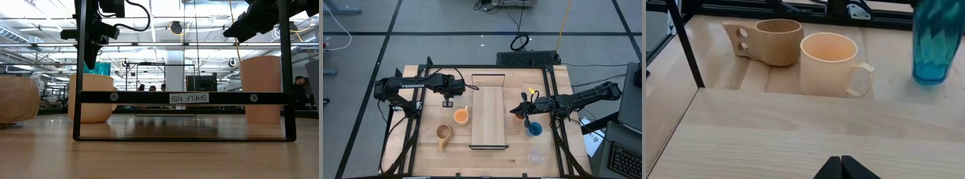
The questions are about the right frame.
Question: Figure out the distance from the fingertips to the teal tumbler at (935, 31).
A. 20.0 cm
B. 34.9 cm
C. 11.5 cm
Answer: B

